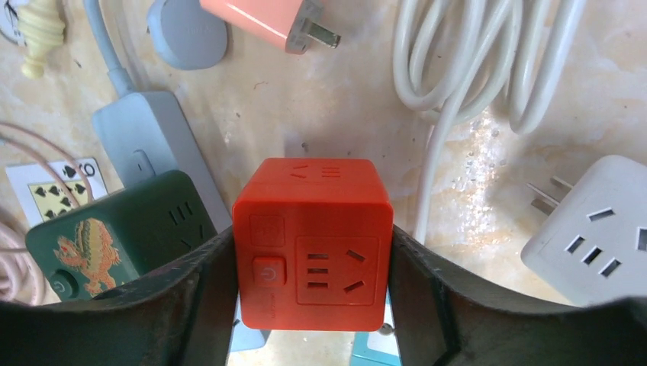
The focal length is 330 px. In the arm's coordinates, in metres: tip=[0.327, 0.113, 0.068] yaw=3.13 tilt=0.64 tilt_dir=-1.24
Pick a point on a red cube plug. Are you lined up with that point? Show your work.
Red cube plug: at (312, 252)
Going straight down, the gripper lands at: (314, 230)
Gap right in the image ≈ 0.007 m
Gap up in the image ≈ 0.003 m
Image right, in the arm's axes = (cos(yaw), sin(yaw)) = (cos(3.13), sin(3.13)) = (-1.000, 0.012)
Image up, in the arm's axes = (-sin(yaw), cos(yaw)) = (-0.012, -1.000)
Move = gap right × image right + gap up × image up = 0.007 × (-1.000, 0.012) + 0.003 × (-0.012, -1.000) = (-0.007, -0.003) m
New position = tip + move = (0.327, 0.113) + (-0.007, -0.003) = (0.320, 0.110) m
Distance to move = √((-0.007)² + (-0.003)²) = 0.008 m
Lined up (within 0.02 m)? 0.008 < 0.02, so yes
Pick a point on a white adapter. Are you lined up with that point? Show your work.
White adapter: at (587, 229)
Going straight down, the gripper lands at: (314, 230)
Gap right in the image ≈ 0.108 m
Gap up in the image ≈ 0.010 m
Image right, in the arm's axes = (cos(yaw), sin(yaw)) = (cos(3.13), sin(3.13)) = (-1.000, 0.012)
Image up, in the arm's axes = (-sin(yaw), cos(yaw)) = (-0.012, -1.000)
Move = gap right × image right + gap up × image up = 0.108 × (-1.000, 0.012) + 0.010 × (-0.012, -1.000) = (-0.108, -0.009) m
New position = tip + move = (0.327, 0.113) + (-0.108, -0.009) = (0.219, 0.104) m
Distance to move = √((-0.108)² + (-0.009)²) = 0.108 m
Lined up (within 0.02 m)? 0.108 ≥ 0.02, so no
